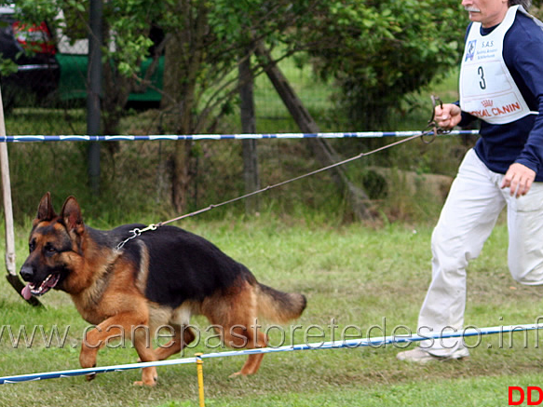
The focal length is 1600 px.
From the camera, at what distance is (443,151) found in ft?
73.2

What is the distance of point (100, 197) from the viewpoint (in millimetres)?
18937

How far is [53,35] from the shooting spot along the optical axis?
738 inches

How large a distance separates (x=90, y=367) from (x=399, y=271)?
7.32 metres

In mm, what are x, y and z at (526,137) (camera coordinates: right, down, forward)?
(1412, -366, 8827)

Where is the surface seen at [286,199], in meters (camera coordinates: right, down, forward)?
(0.19, -0.05, 20.53)

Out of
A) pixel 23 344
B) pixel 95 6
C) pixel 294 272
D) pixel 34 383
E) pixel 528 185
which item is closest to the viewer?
pixel 528 185

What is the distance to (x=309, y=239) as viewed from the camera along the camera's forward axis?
18.1 metres

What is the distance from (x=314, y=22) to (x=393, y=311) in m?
6.77

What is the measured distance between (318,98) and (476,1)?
12.9 m

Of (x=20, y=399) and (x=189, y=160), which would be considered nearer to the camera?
(x=20, y=399)

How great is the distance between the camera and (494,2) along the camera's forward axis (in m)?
8.67

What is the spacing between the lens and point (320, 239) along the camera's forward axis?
715 inches

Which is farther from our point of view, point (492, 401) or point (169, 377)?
point (169, 377)

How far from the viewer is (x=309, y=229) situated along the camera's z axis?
1928 cm

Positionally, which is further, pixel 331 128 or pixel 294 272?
pixel 331 128

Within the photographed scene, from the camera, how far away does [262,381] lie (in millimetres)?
9379

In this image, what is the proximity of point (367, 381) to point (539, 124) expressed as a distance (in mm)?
2110

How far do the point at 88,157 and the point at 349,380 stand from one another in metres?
9.93

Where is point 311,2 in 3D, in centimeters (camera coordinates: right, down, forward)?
(45, -228, 1804)

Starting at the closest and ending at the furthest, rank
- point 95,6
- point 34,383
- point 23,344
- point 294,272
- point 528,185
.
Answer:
point 528,185, point 34,383, point 23,344, point 294,272, point 95,6

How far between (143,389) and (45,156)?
10041 millimetres

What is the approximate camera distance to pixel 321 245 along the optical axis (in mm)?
17393
